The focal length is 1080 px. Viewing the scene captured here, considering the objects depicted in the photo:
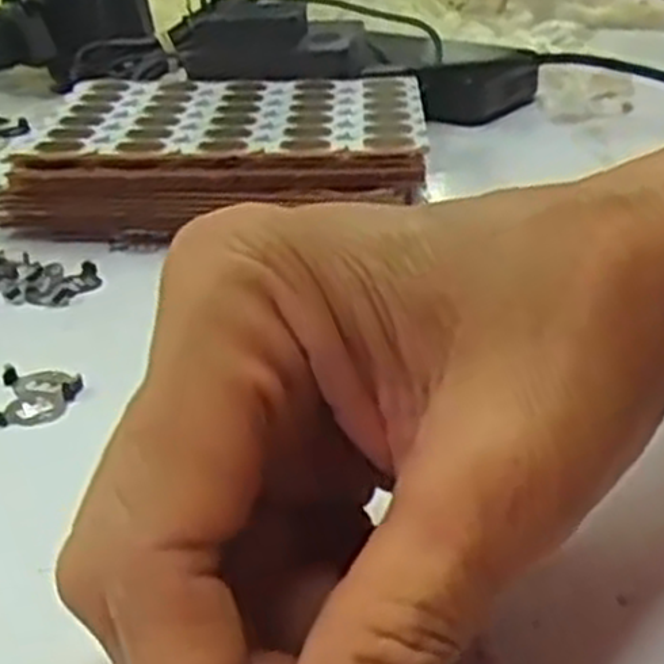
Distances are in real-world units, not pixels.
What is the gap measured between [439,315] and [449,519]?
0.032 m

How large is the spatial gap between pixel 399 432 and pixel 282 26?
0.353 meters

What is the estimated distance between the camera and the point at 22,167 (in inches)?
15.14

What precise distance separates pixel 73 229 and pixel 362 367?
25.2cm

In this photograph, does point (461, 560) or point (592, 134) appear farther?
point (592, 134)

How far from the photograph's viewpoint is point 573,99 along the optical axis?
57.9 centimetres

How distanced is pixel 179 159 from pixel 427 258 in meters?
0.229

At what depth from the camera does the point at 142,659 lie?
0.154m

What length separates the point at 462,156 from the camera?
1.639 feet

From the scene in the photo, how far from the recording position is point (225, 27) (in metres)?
0.484

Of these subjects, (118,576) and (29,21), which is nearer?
(118,576)

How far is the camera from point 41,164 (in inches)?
15.11

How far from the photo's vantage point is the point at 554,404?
0.163m

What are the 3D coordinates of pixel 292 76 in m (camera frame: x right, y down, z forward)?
(-0.018, -0.113, 0.482)

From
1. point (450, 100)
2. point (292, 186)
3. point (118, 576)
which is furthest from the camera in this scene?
point (450, 100)

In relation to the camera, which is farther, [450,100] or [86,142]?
[450,100]

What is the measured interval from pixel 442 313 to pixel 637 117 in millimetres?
420

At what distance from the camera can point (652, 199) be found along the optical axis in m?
0.192

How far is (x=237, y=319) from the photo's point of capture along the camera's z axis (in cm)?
16.2

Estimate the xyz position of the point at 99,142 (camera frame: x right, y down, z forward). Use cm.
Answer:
(-8.6, -7.0, 39.9)

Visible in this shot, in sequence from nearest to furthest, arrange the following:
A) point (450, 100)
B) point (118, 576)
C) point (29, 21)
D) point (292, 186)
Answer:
point (118, 576), point (292, 186), point (450, 100), point (29, 21)

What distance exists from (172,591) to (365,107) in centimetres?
31.3

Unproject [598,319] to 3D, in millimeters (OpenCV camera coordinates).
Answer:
(41, -2, 169)
